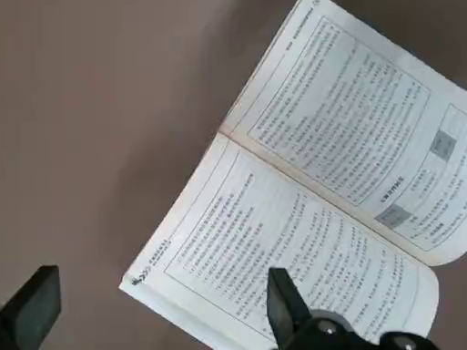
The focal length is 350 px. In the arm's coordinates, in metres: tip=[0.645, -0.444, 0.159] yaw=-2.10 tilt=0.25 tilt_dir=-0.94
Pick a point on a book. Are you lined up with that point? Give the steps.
Book: pixel (329, 199)
Where the gripper would land: (160, 237)
Error right in the image ≈ 0.151 m
Error up in the image ≈ 0.029 m
Image right, in the arm's axes = (cos(yaw), sin(yaw)) = (cos(-2.10), sin(-2.10)) = (-0.505, -0.863)
Image up, in the arm's axes = (-sin(yaw), cos(yaw)) = (0.863, -0.505)
Move = error right × image right + error up × image up = 0.151 × (-0.505, -0.863) + 0.029 × (0.863, -0.505) = (-0.051, -0.145) m
New position = tip + move = (0.645, -0.444) + (-0.051, -0.145) = (0.594, -0.589) m
Distance to move = √((-0.051)² + (-0.145)²) = 0.154 m
Lined up (within 0.02 m)? 0.154 ≥ 0.02, so no
